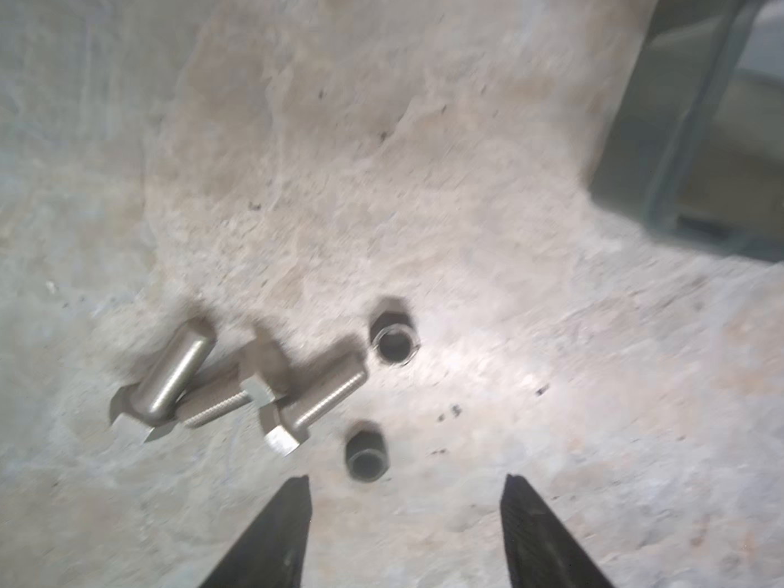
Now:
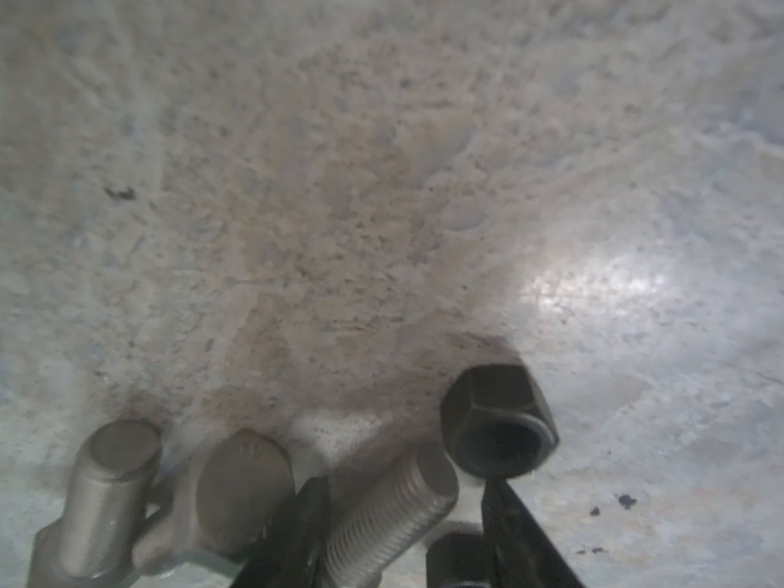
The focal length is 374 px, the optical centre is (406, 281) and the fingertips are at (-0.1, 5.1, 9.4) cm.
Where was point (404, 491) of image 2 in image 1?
[345, 369]
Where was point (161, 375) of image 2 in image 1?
[231, 296]
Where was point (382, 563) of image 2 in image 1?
[328, 409]
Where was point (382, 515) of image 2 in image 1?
[331, 382]
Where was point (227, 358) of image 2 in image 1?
[270, 291]
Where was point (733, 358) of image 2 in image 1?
[493, 323]
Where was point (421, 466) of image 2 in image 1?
[356, 358]
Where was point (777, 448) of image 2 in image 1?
[520, 379]
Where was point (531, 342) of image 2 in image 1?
[412, 303]
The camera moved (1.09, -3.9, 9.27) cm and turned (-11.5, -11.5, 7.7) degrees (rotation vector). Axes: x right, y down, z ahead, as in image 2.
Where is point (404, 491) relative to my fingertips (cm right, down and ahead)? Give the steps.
In image 1: (345, 369)
Lens distortion: small
With the camera's turn undone = (345, 369) rotated by (11.5, 11.5, -7.7) degrees = (428, 294)
Disparity in y = 294 - 491 = -197 px
Pixels from centre = 294 - 281 = 13 px
Depth = (focal length * move down - pixels from centre * move ahead) / disparity = (374 * (-3.9) - 13 * 9.27) / (-197) = (-1458.6 - 120.51) / (-197) = -1579.11 / (-197) = 8.0 cm
Right of the camera ≈ 0.0 cm
Down from the camera ≈ 4.2 cm
Offset = (right, down, depth) - fingertips = (0.0, 4.2, 8.0) - (-0.1, 5.1, 9.4) = (0.1, -0.9, -1.4) cm
Would the fingertips close on that exact spot? maybe
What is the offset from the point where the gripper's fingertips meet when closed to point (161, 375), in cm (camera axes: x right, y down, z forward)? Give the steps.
In image 1: (231, 296)
Lens distortion: small
With the camera's turn undone = (231, 296) rotated by (11.5, 11.5, -7.7) degrees = (313, 239)
Disparity in x = 313 - 161 = 152 px
Pixels from centre = 313 - 406 = -93 px
Depth = (focal length * move right - pixels from centre * move ahead) / disparity = (374 * 1.09 - (-93) * 9.27) / 152 = (407.66 - (-862.11)) / 152 = 1269.77 / 152 = 8.4 cm
Right of the camera ≈ -5.5 cm
Down from the camera ≈ 1.9 cm
Offset = (right, down, depth) - fingertips = (-5.5, 1.9, 8.4) - (-0.1, 5.1, 9.4) = (-5.4, -3.2, -1.0) cm
Would the fingertips close on that exact spot? no
